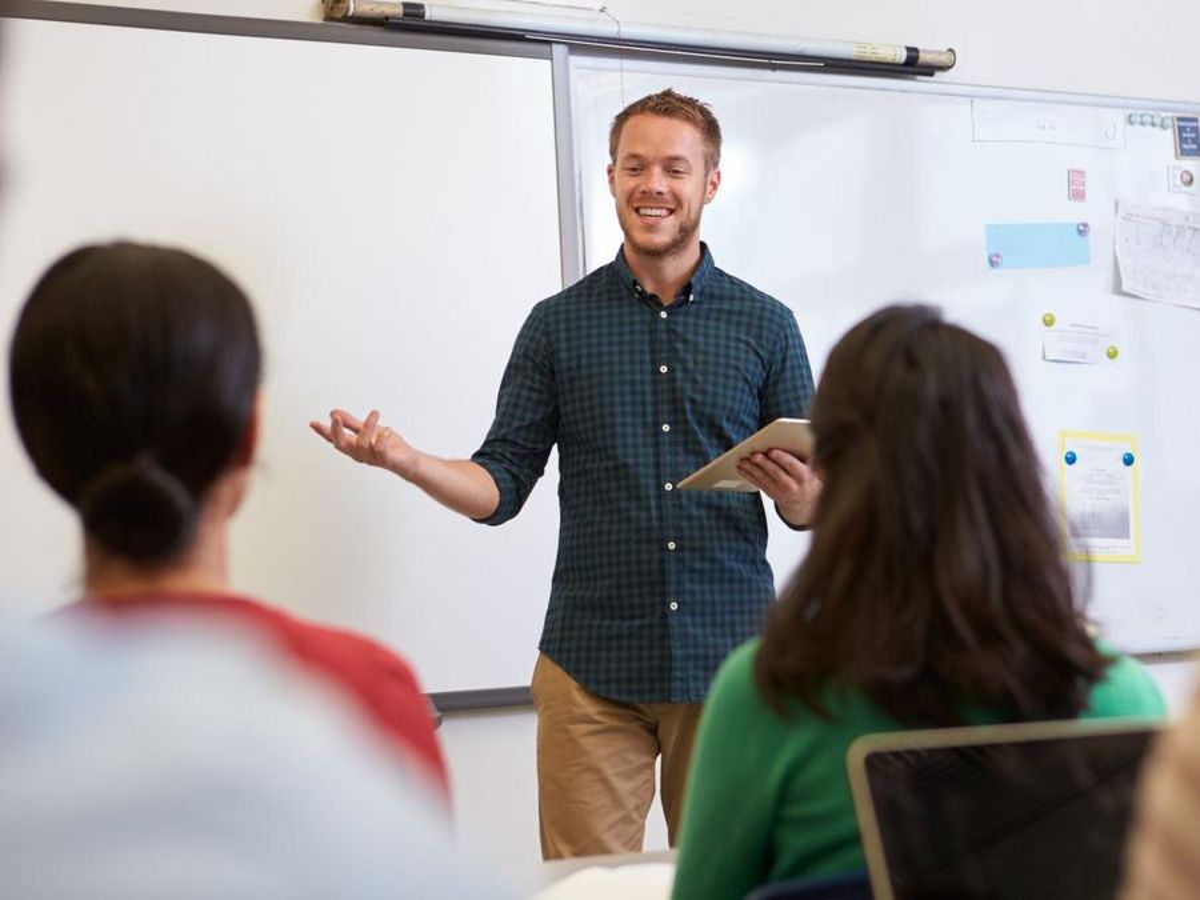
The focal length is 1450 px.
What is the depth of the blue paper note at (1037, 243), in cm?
368.6
